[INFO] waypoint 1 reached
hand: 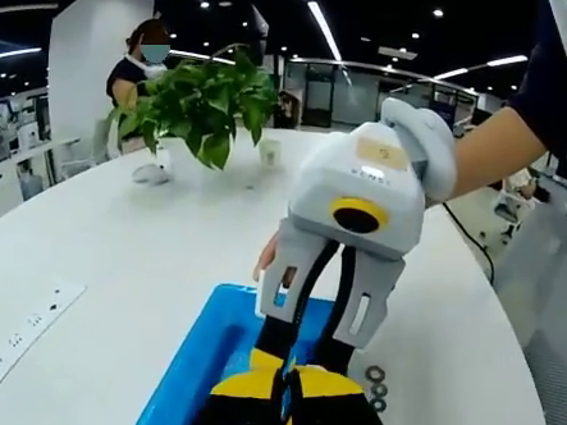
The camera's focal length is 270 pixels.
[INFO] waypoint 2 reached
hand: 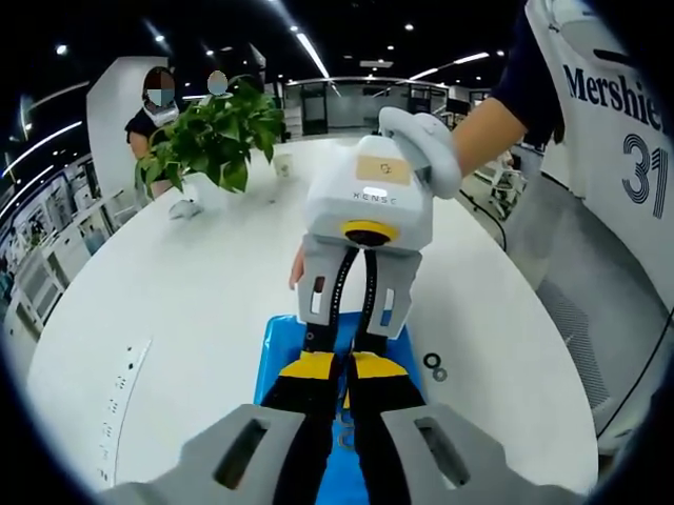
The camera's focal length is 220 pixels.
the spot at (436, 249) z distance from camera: 0.35 m.
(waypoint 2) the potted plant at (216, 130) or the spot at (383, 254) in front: The spot at (383, 254).
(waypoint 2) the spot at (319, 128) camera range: 5.56 m.
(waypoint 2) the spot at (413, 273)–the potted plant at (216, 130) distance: 0.43 m.
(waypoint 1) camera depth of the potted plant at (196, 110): 0.50 m.
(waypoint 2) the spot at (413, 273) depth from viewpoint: 0.15 m.
